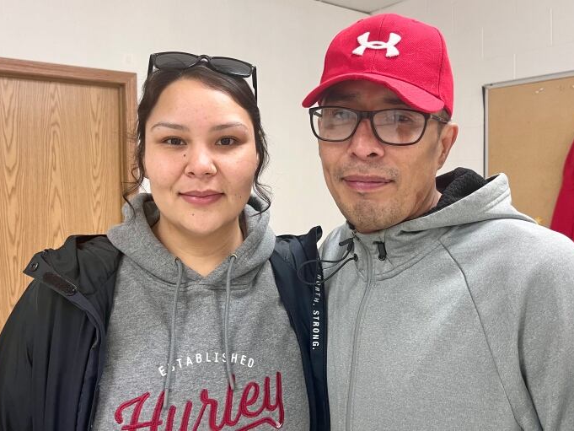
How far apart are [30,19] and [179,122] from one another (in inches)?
66.7

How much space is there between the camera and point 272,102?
10.3ft

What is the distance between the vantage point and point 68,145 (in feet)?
8.32

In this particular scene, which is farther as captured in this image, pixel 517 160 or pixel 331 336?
pixel 517 160

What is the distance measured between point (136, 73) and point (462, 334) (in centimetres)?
225

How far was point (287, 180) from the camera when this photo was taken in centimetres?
324

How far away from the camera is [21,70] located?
2327mm

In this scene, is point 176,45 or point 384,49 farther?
point 176,45

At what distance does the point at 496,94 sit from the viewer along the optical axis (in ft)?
9.96

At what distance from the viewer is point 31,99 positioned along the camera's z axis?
7.95 feet

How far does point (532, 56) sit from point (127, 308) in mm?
2644

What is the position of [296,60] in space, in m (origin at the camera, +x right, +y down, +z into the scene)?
(0.06, -0.97, 3.23)

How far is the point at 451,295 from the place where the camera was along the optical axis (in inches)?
37.7

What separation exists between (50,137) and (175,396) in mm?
1874

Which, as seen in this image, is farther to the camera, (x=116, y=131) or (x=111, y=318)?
(x=116, y=131)

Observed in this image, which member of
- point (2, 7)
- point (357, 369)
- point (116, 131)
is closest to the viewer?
point (357, 369)

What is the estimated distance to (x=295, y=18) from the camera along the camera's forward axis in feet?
10.5

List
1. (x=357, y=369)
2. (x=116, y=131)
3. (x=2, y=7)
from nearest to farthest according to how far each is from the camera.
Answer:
(x=357, y=369) → (x=2, y=7) → (x=116, y=131)

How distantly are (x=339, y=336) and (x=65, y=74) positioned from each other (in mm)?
1996

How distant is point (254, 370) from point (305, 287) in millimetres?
250

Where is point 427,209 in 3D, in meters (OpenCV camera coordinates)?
(0.30, -0.01, 1.11)

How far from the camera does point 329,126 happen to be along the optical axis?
1.10 meters

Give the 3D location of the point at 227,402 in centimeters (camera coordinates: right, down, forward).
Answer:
(-12, 38, 105)
